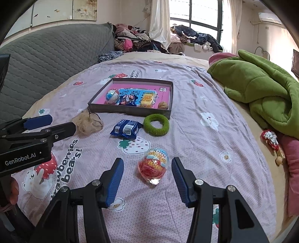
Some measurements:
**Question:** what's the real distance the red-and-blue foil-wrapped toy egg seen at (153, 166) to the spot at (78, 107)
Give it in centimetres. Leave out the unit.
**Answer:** 38.7

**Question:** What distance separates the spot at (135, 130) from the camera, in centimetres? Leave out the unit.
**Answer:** 29.0

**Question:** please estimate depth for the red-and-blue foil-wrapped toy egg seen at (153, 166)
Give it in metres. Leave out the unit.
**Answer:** 0.189

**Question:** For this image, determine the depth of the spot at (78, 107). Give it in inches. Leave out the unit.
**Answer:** 15.5

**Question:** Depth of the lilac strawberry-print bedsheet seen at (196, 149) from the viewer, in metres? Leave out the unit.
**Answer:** 0.260

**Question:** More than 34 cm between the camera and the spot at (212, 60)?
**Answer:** yes

